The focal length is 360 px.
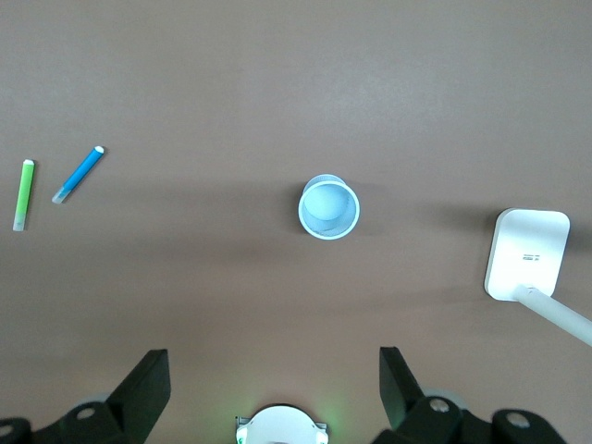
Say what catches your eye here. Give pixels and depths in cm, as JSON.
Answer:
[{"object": "blue marker", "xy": [79, 173], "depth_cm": 61.0}, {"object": "blue cup", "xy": [329, 206], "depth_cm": 62.1}]

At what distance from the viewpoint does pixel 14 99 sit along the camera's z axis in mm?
594

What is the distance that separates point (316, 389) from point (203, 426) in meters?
0.256

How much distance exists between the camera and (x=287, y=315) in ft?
2.228

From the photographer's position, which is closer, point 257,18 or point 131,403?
point 131,403

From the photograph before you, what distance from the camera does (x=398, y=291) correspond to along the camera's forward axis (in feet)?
2.174

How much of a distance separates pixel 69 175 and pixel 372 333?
0.621 metres

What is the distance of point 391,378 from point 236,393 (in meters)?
0.683

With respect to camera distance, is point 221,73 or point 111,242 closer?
point 221,73

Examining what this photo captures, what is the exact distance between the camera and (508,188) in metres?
0.612

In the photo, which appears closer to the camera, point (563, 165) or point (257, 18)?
point (257, 18)

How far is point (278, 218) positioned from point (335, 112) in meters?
0.204

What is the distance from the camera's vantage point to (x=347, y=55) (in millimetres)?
568

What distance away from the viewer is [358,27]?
1.828 feet

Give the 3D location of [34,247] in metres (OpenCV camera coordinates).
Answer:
(-0.488, 0.044, 0.657)

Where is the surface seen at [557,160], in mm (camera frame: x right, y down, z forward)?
(437, -107, 599)

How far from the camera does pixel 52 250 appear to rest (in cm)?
65.8

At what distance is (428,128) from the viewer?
23.29 inches
